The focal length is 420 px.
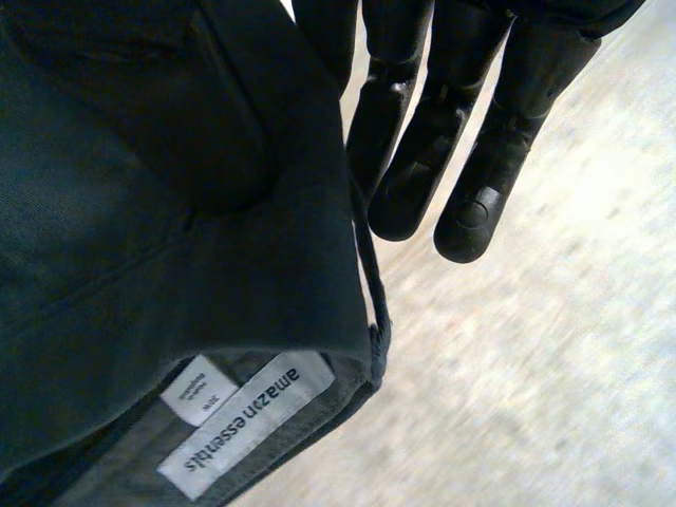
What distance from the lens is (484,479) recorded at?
57.6cm

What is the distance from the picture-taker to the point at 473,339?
2.073ft

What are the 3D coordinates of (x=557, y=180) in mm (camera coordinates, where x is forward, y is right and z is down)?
(685, 369, -116)

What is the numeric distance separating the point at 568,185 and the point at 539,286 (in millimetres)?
182

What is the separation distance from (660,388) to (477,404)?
0.784 ft

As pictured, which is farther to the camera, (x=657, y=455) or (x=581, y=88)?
(x=581, y=88)

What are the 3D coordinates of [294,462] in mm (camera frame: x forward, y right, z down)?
(640, -62, 328)

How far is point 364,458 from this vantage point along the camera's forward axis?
62.1 cm

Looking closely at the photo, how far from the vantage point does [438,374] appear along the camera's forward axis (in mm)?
628

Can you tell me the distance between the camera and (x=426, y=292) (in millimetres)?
667

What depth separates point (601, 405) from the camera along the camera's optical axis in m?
0.566

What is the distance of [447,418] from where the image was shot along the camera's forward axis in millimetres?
608

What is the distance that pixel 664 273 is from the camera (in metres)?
0.604

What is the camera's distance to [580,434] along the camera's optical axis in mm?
562

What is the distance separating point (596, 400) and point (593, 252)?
8.59 inches

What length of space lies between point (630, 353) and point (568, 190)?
0.263m

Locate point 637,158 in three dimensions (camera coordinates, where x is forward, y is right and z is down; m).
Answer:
(0.670, 0.493, -0.148)

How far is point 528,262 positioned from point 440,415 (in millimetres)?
272

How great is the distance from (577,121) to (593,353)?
1.277 ft
